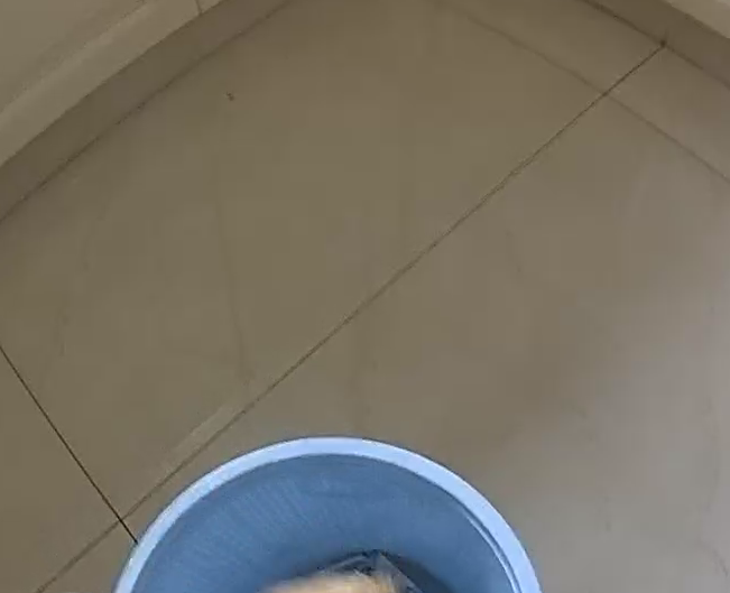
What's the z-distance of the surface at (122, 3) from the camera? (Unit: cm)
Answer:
80 cm.
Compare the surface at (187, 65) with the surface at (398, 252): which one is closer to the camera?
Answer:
The closer one is the surface at (398, 252).
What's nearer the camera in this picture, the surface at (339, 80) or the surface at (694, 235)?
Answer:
It looks like the surface at (694, 235) is nearer.
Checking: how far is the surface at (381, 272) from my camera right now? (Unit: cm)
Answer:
It's 70 cm away.
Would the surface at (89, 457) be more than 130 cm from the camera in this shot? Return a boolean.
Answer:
false
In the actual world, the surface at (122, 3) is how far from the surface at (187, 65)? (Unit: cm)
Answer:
Close to 14 cm.
